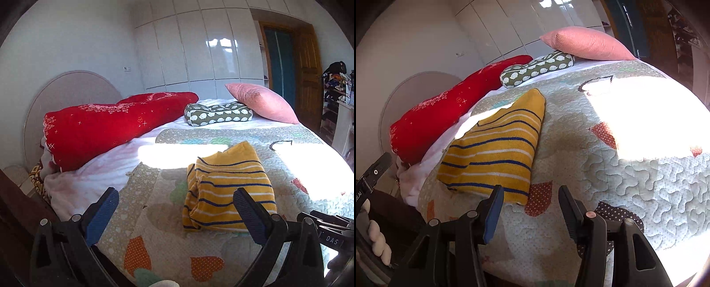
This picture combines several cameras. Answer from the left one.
Distance of the red blanket at pixel (106, 123) from the lens in mm? Digits only. -> 599
Camera-to-pink cushion at pixel (258, 102) range in mm? Digits only. -> 549
If I'm looking through this camera, how far away is the patchwork quilt at pixel (168, 250) in mm? Digits only. -> 204
Straight-line distance, the patchwork quilt at pixel (168, 250) to the green patterned pillow at pixel (217, 114) in mm? Digits only. -> 691
